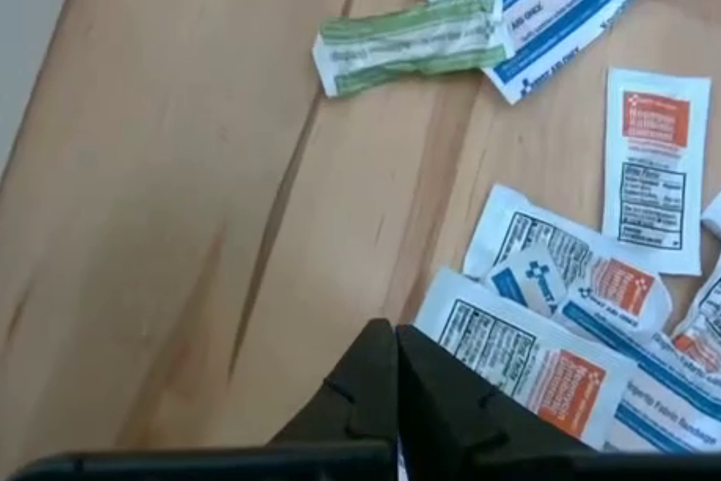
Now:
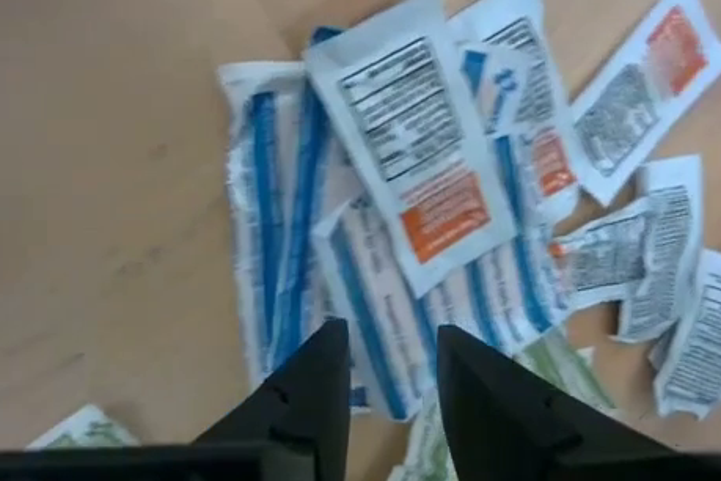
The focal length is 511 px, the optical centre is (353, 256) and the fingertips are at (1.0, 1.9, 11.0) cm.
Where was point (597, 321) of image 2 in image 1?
out of view
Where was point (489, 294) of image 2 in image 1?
[654, 420]
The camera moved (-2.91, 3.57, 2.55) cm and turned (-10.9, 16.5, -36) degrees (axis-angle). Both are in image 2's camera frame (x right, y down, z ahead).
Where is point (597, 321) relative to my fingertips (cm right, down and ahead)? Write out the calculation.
In image 1: out of view, so can't triangulate
Estimated depth ≈ 16.1 cm
Right of the camera = (x − centre x) × depth ÷ focal length = (597 − 353) × 16.1 ÷ 511 = 7.7 cm
Down from the camera = (y − centre y) × depth ÷ focal length = (321 − 256) × 16.1 ÷ 511 = 2.0 cm
Offset = (right, down, depth) − fingertips = (7.7, 2.0, 16.1) − (1.0, 1.9, 11.0) = (6.7, 0.1, 5.1) cm
Would the fingertips close on that exact spot? no
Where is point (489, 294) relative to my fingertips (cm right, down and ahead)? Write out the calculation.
In image 1: (654, 420)
Lens distortion: small
With the camera's turn undone = (654, 420) rotated by (10.9, -16.5, 36) degrees = (377, 396)
Parallax in x = 377 − 489 = -112 px
Pixels from centre = 377 − 353 = 24 px
Depth = (focal length × move right − pixels from centre × move ahead) ÷ parallax = (511 × (-2.91) − 24 × 2.55) ÷ (-112) = (-1487.01 − 61.2) ÷ (-112) = -1548.21 ÷ (-112) = 13.8 cm
Right of the camera = (x − centre x) × depth ÷ focal length = (489 − 353) × 13.8 ÷ 511 = 3.7 cm
Down from the camera = (y − centre y) × depth ÷ focal length = (294 − 256) × 13.8 ÷ 511 = 1.0 cm
Offset = (right, down, depth) − fingertips = (3.7, 1.0, 13.8) − (1.0, 1.9, 11.0) = (2.7, -0.9, 2.8) cm
Would the fingertips close on that exact spot? no
